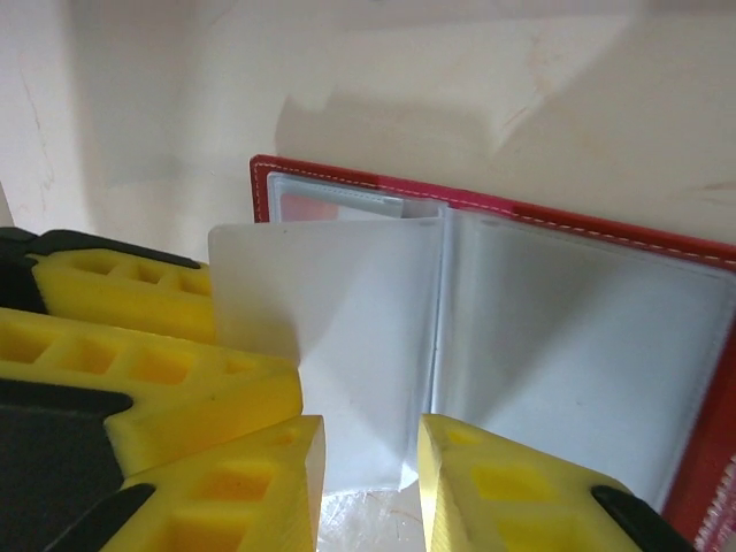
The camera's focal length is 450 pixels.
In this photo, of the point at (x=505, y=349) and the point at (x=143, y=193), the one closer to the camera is the point at (x=505, y=349).
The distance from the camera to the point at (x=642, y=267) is 8.9 centimetres.
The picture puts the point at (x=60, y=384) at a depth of 7.1 centimetres.
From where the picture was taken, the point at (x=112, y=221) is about 30.1 centimetres away.
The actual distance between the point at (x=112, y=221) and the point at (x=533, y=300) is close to 28.9 centimetres.
